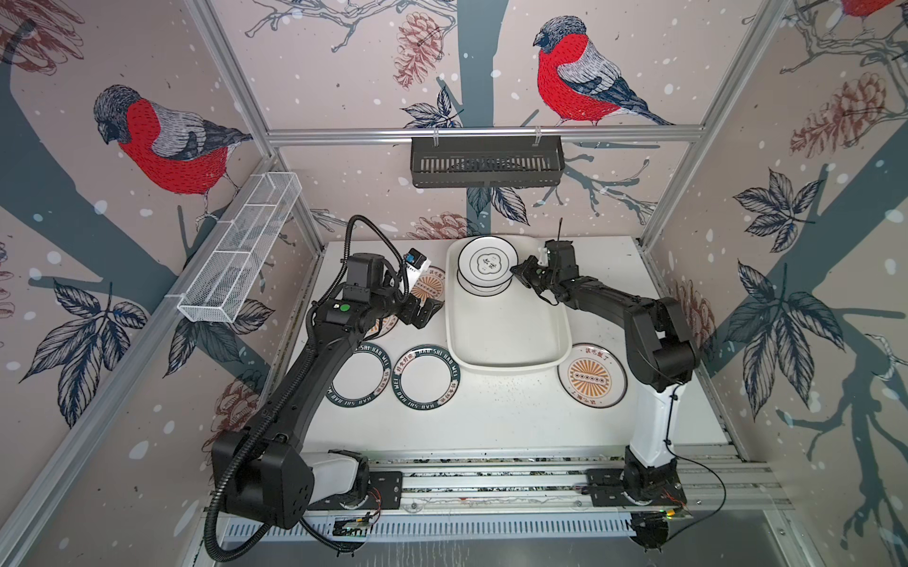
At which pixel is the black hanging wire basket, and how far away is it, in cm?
(435, 162), 95.6 cm
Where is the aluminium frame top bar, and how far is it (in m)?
(652, 133), 0.940 m
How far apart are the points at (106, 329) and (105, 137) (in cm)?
30.9
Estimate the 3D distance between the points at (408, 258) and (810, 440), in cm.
86.2
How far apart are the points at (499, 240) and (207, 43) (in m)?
0.84
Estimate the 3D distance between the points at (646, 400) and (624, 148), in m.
0.73
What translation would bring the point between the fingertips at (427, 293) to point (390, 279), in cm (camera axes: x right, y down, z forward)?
-7.0, -3.3, -7.5
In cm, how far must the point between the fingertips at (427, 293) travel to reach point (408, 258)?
15.0
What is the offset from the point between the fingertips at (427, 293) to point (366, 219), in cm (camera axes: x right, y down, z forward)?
-10.0, -14.8, -14.9
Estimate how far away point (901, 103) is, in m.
0.51
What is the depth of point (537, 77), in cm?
86.7
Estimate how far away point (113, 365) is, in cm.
55.8
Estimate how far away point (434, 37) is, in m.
0.80
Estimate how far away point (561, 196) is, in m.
1.15
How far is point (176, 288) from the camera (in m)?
0.65
